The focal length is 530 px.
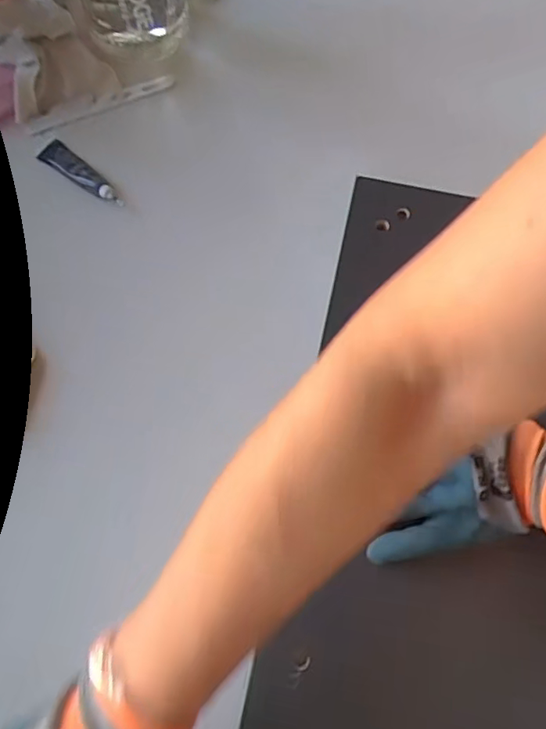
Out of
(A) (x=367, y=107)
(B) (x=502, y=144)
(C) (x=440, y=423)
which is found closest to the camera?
(C) (x=440, y=423)

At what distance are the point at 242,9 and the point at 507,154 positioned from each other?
0.35m

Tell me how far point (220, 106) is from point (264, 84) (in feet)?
0.17

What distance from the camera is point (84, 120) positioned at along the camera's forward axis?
0.53 meters

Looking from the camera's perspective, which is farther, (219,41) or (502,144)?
(219,41)

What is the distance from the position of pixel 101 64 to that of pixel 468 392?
1.687 ft

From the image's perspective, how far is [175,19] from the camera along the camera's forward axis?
556 millimetres

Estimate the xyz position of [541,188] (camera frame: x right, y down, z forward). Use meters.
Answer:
(0.090, -0.059, 0.177)

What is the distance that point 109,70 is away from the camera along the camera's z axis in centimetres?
53.8

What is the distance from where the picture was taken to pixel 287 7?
23.74 inches

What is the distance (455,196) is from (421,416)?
355 millimetres

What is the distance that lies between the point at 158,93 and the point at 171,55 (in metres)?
0.04

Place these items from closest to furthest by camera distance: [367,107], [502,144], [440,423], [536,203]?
[536,203], [440,423], [502,144], [367,107]

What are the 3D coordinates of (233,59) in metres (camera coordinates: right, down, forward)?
(-0.042, -0.327, 0.566)

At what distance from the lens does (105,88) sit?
539mm

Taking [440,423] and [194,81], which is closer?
[440,423]

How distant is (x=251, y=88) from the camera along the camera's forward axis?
1.877ft

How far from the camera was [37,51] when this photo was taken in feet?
1.65

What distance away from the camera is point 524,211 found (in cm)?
18.0

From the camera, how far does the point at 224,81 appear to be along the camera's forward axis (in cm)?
56.8

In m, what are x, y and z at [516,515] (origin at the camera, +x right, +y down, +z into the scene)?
(0.182, 0.113, 0.393)

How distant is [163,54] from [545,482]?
53.0 cm
